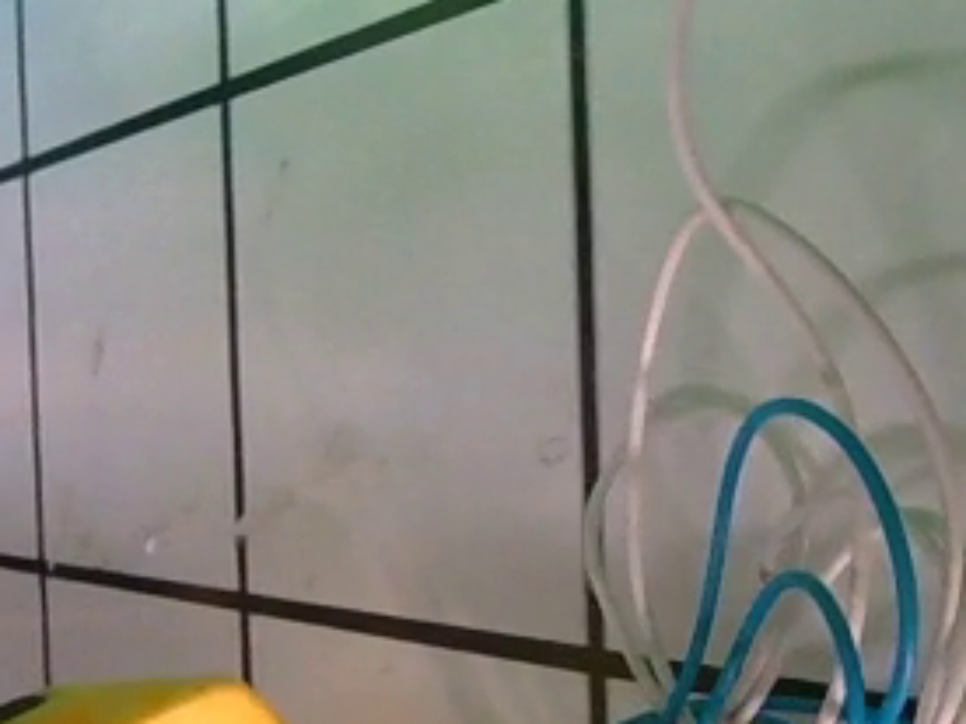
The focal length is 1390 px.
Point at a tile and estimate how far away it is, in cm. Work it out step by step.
Pixel: (404, 173)
Edge pixels: (398, 45), (417, 615)
Size in pixels = √((417 − 398)² + (615 − 45)²) = 570 px
Actual size ≈ 9.4 cm
Depth = focal length × actual size / size in pixels = 1390 × 9.4 / 570 = 22.9 cm
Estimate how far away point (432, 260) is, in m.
0.223
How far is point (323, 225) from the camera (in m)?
0.246
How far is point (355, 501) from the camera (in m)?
0.242
